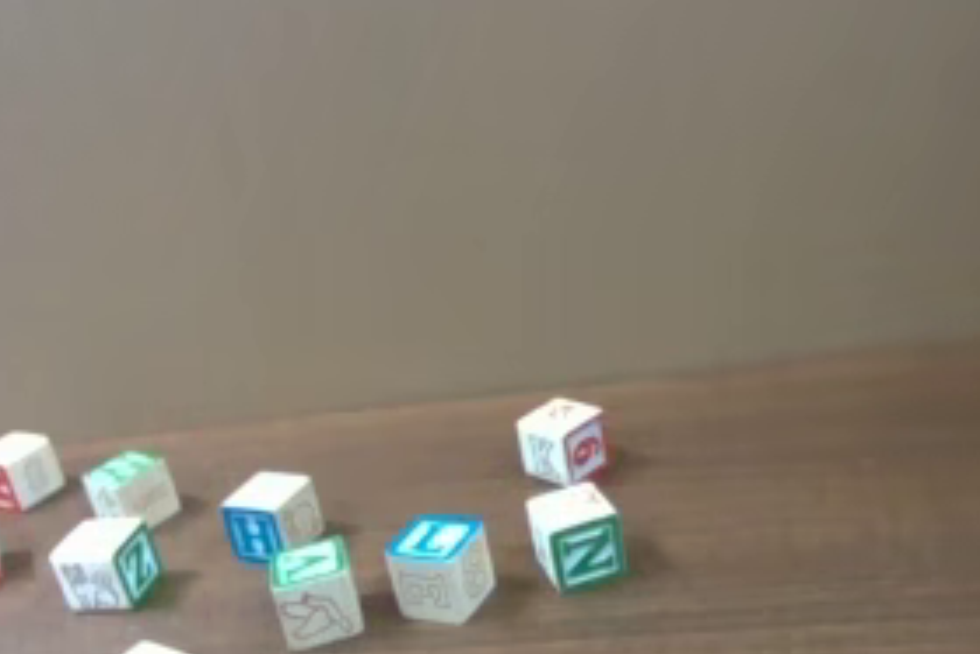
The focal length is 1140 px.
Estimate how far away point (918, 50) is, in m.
0.56
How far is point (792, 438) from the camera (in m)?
0.54
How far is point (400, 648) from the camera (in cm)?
43.6
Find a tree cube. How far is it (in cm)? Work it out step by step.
Location: (309, 571)
Edges: (302, 545), (330, 643)
Span in pixels = √((330 − 302)² + (643 − 545)²) = 102 px
Physical span ≈ 4.0 cm
Distance = focal length × physical span / span in pixels = 1140 × 4.0 / 102 = 44.7 cm
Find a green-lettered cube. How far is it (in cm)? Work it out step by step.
Location: (110, 554)
Edges: (105, 519), (105, 610)
Span in pixels = 610 − 519 = 91 px
Physical span ≈ 3.9 cm
Distance = focal length × physical span / span in pixels = 1140 × 3.9 / 91 = 48.9 cm
